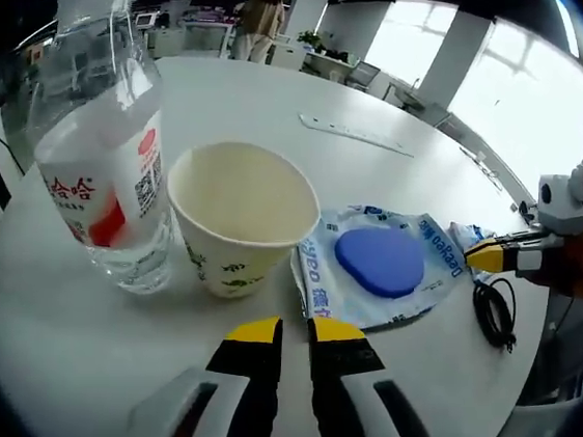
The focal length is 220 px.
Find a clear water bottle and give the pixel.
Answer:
(106, 162)

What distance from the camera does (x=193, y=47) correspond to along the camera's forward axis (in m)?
1.68

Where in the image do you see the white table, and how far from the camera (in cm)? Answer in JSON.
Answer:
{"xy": [269, 94], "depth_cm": 43.7}

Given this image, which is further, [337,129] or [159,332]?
[337,129]

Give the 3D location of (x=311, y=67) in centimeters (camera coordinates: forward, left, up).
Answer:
(444.1, -47.2, 367.7)

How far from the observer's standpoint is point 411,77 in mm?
2537

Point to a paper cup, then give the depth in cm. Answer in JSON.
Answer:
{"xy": [242, 216], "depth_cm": 13.9}

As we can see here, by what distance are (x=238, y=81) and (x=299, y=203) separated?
0.51 metres

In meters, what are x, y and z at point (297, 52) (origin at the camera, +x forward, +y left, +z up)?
(2.318, -0.062, 2.215)

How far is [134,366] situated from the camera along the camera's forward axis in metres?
0.09

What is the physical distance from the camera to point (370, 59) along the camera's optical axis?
329.6cm

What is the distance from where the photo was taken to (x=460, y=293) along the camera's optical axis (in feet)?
0.67

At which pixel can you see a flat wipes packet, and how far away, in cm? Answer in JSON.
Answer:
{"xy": [383, 269], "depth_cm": 18.0}

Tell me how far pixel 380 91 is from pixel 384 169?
3167mm

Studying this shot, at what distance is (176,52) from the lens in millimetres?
1444

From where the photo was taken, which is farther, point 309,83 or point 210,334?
point 309,83

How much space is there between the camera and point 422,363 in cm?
13.4

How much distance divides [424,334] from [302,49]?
10.541 ft

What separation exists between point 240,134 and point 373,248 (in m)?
0.22

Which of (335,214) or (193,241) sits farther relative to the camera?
(335,214)

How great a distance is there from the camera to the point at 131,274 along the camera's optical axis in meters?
0.10
